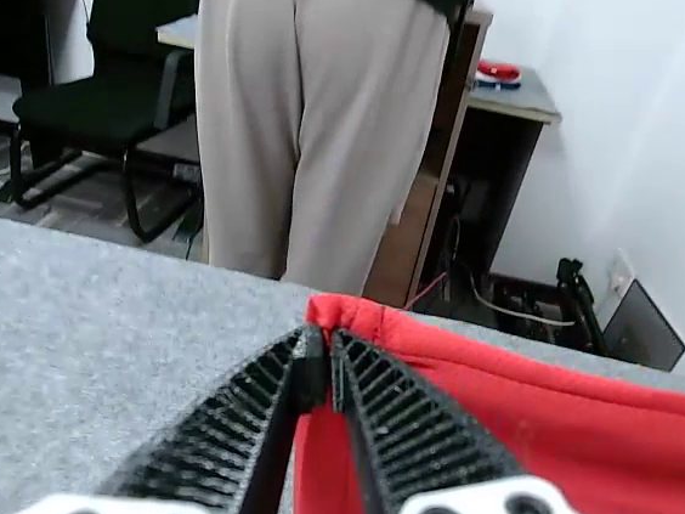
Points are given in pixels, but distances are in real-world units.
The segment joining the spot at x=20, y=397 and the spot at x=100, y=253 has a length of 7.0 in.
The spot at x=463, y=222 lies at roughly 65.2 in from the camera.
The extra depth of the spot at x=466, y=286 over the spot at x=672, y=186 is 17.0 in.
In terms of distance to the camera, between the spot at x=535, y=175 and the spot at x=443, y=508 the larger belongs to the spot at x=535, y=175.
